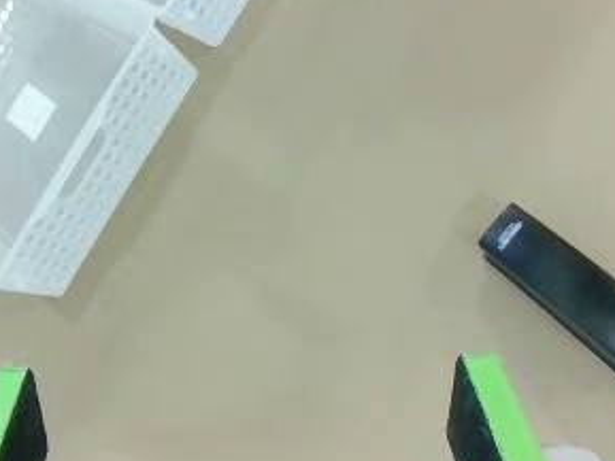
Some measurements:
Query: If I'm looking through this camera, how far away is the black desk stapler near (586, 298), in centimetres? Reply in plain English.
Result: The distance from the camera to the black desk stapler near (586, 298) is 35.3 centimetres.
Query: What distance separates the point at (481, 306) from the camera, in centimetres? Reply in plain English.
Result: The depth of the point at (481, 306) is 41.1 centimetres.
Query: Looking at this photo, what's the depth of the point at (45, 304), in centimetres? Reply in plain English.
Result: The estimated depth of the point at (45, 304) from the camera is 54.2 centimetres.
Query: What's the z-distance of the point at (330, 226) from the camera, in centimetres? Reply in plain English.
Result: The point at (330, 226) sits 46.2 centimetres from the camera.
Query: Tell me if the point at (377, 423) is farther away than the point at (32, 62). (Y/N)
Result: N
